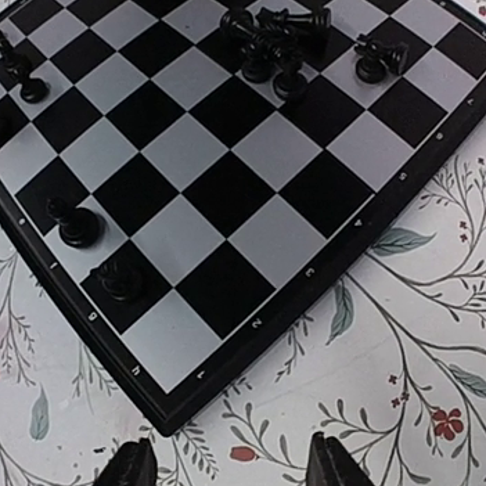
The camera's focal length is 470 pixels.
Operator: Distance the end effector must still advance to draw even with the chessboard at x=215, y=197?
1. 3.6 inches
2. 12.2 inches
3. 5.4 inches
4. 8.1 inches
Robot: 3. 5.4 inches
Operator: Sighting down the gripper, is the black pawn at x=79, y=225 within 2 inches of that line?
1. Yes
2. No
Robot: 2. No
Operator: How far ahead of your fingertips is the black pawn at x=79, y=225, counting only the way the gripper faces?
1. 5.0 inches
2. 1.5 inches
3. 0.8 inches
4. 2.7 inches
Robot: 1. 5.0 inches
